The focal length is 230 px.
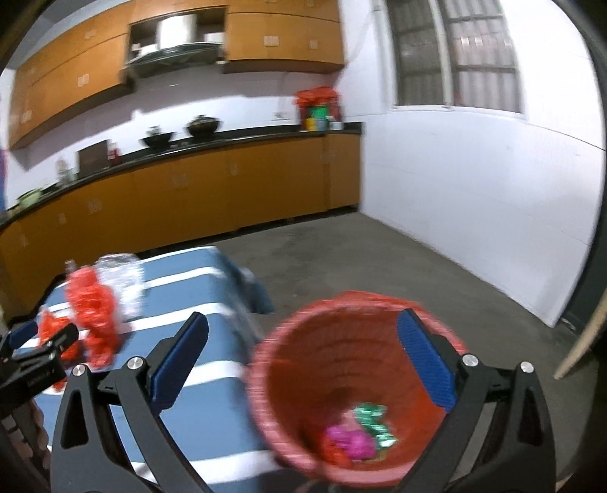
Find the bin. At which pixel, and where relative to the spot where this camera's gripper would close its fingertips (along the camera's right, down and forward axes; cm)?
[303,348], offset (-0.1, 11.6, 20.0)

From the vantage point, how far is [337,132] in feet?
5.823

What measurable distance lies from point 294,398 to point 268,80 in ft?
7.927

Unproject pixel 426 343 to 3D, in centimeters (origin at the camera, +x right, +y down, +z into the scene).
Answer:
(4.8, 3.8, 7.8)

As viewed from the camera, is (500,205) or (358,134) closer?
(500,205)

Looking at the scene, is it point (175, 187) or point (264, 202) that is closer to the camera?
point (175, 187)

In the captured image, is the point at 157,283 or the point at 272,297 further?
the point at 272,297

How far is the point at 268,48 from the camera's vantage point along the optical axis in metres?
1.402

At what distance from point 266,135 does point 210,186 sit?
0.555 m

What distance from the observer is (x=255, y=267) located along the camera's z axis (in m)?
1.403

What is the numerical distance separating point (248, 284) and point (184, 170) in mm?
1212

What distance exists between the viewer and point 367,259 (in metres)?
1.423

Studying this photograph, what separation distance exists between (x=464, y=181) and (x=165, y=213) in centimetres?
200.7

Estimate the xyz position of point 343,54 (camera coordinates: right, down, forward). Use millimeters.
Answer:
(375, -1828, 1628)

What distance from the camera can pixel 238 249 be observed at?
1.628 meters

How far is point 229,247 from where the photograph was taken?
5.446 ft

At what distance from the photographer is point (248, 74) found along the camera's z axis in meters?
1.732

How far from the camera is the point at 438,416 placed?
205 mm
